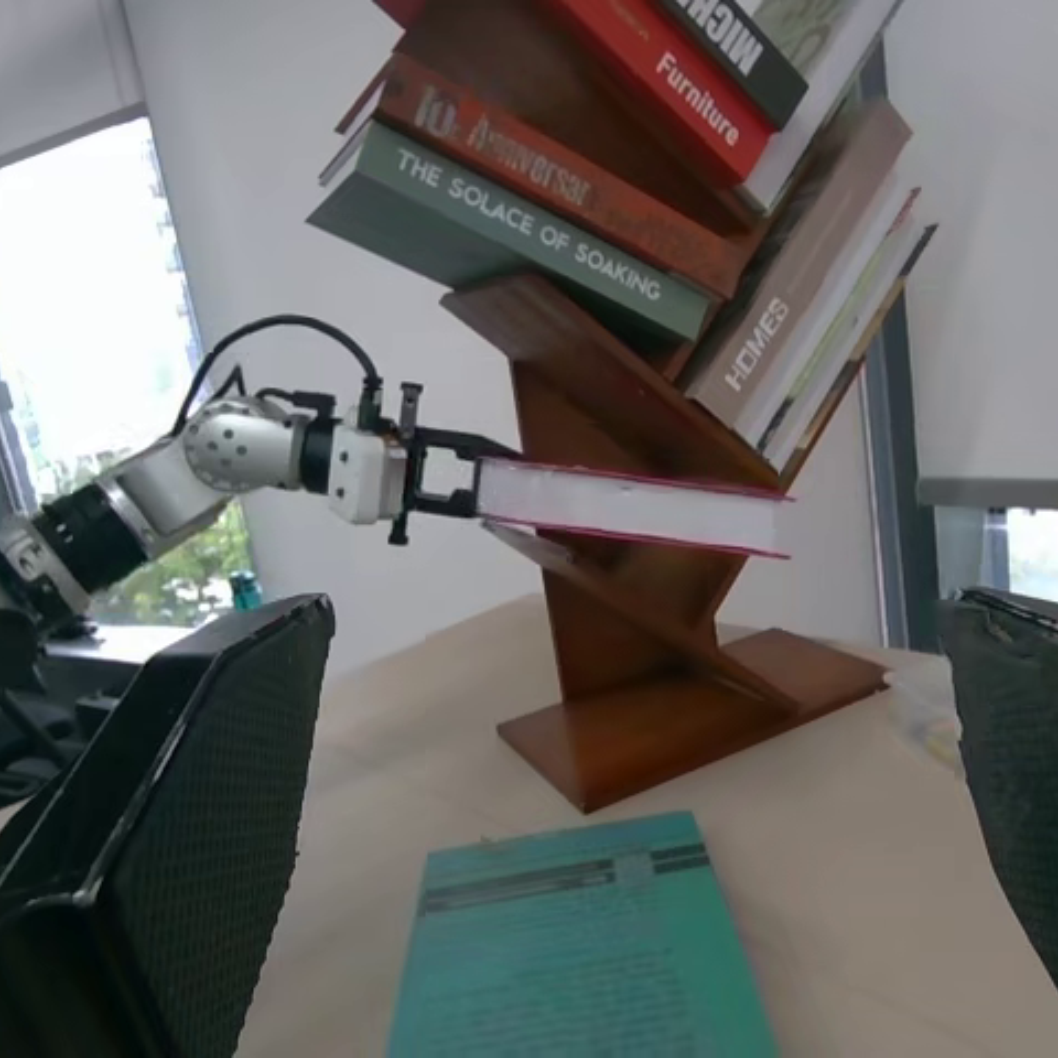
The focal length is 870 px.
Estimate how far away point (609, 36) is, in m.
0.424
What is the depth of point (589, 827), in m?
0.463
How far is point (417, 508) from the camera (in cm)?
48.4
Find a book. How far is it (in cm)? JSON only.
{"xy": [563, 942], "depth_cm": 37.9}
